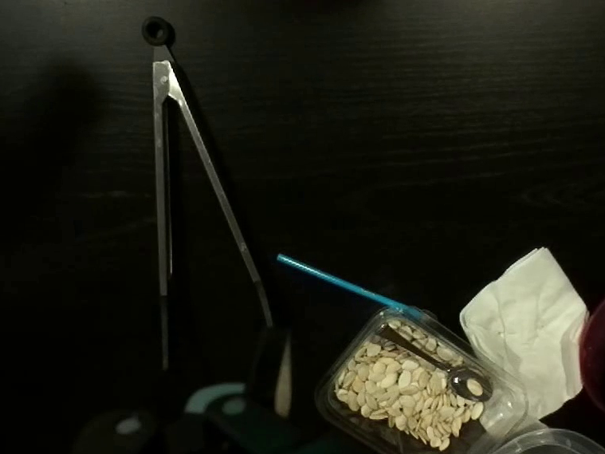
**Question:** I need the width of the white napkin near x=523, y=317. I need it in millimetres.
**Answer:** Around 106 millimetres, I'd say.

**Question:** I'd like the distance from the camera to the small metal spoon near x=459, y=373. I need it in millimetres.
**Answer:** The depth is 603 millimetres.

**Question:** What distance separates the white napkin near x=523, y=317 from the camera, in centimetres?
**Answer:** It's 59.7 centimetres away.

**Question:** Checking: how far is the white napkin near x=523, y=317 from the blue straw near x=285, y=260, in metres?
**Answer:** Just about 0.249 metres.

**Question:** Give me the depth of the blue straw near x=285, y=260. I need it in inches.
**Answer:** 23.1 inches from the camera.

